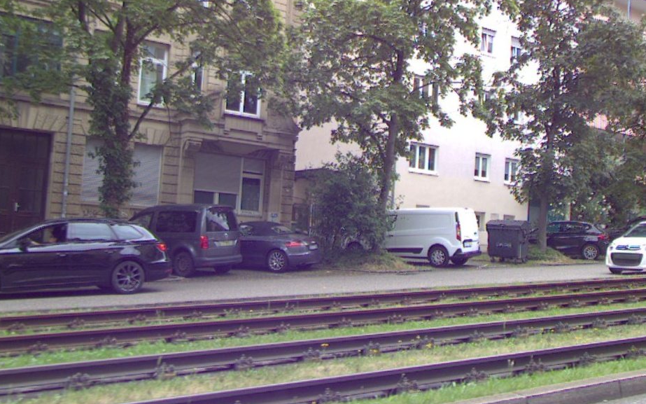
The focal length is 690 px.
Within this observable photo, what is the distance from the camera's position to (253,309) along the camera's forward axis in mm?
9819

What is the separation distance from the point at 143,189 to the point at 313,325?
16.0 metres

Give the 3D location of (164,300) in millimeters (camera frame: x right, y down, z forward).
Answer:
(-2370, 1398, 10189)

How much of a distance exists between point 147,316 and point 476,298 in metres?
4.80

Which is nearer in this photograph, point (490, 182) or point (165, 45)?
point (165, 45)

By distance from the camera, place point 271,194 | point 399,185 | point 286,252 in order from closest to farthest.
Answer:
point 286,252 → point 271,194 → point 399,185

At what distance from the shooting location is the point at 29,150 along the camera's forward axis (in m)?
25.8

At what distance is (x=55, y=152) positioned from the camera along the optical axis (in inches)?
848

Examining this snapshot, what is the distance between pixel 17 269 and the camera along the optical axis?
12.1 m

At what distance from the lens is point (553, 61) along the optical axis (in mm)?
24280

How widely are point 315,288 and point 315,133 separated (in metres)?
21.0

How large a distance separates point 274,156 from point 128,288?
42.5ft

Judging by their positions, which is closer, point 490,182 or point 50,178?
point 50,178

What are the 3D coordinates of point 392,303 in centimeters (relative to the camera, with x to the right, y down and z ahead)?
(94, 134, 947)

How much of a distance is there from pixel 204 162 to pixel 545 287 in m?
14.4

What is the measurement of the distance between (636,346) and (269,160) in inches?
754

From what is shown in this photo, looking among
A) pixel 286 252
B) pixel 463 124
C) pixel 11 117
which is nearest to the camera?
pixel 286 252

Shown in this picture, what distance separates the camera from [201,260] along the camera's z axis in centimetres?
1740

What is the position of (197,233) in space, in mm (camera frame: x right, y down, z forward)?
(-3188, 764, 17336)

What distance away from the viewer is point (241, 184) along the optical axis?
82.6 feet

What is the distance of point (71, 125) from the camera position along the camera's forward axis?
71.4ft

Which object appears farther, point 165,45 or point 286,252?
point 165,45

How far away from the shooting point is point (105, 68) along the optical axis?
15491 mm
